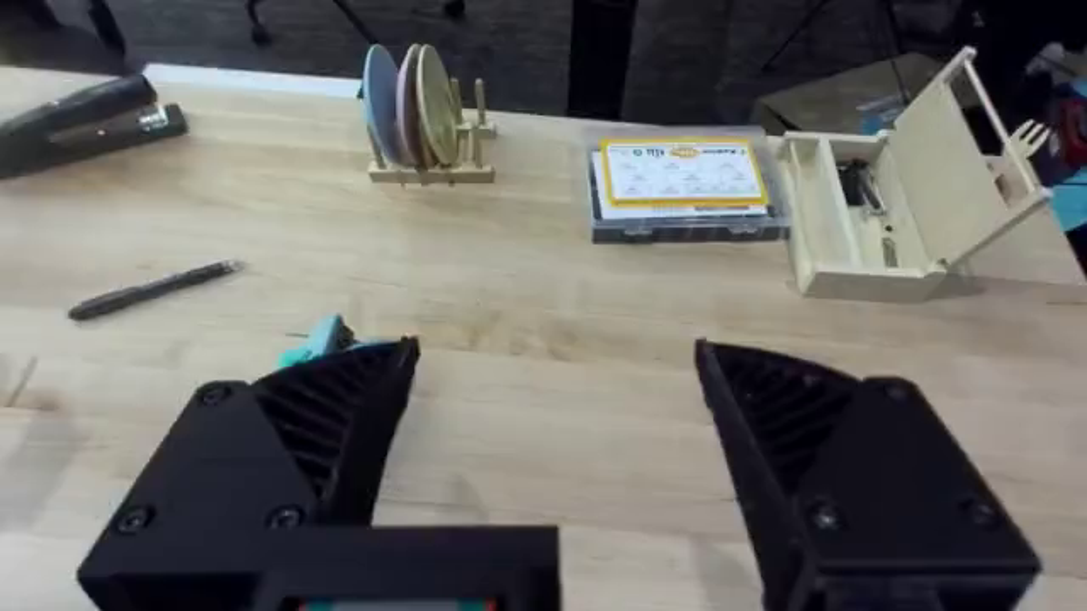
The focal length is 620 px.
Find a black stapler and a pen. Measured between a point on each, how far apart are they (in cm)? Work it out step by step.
Black stapler: at (111, 117), depth ≈ 63.8 cm
Pen: at (123, 297), depth ≈ 55.0 cm
Gap across the image ≈ 19.9 cm
Depth gap = 63.8 − 55.0 = 8.8 cm
Straight-line distance = √(gap across the image² + depth gap²) = √(19.9² + 8.8²) = 21.8 cm
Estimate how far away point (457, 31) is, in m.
2.349
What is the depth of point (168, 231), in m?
0.602
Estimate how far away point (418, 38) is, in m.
2.318
